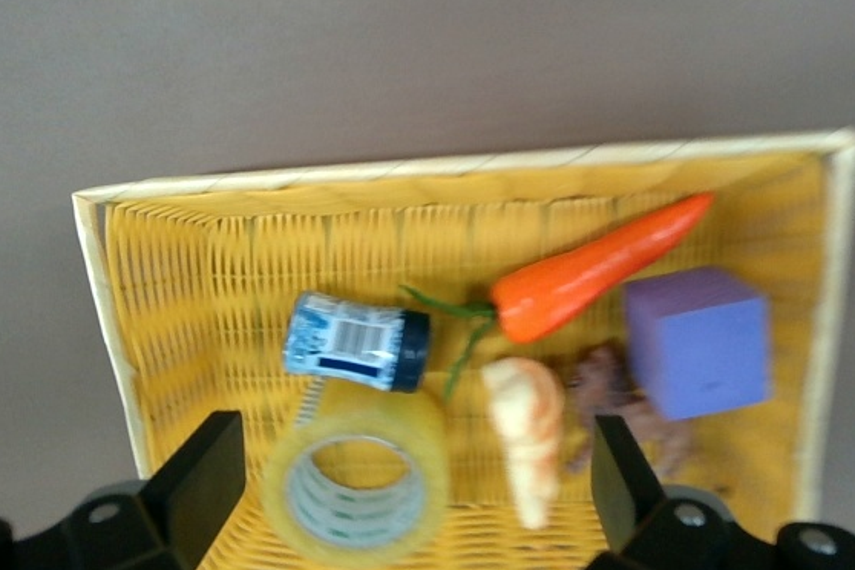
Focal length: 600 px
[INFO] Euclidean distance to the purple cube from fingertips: 207 mm
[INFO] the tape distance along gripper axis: 226 mm
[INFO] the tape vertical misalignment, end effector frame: 158 mm down
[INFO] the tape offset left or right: 61 mm to the left
